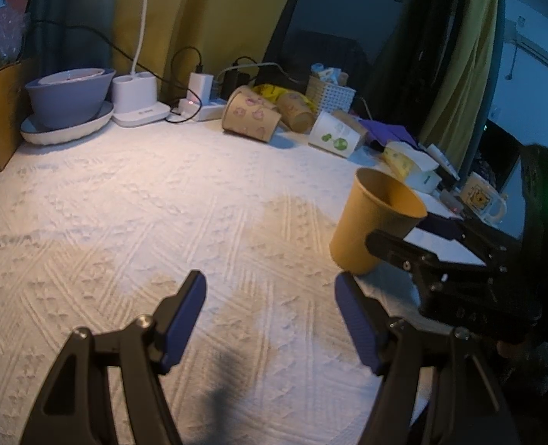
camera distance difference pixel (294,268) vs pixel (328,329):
4 cm.
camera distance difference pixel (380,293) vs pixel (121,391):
11 cm.
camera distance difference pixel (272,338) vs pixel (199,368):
3 cm.
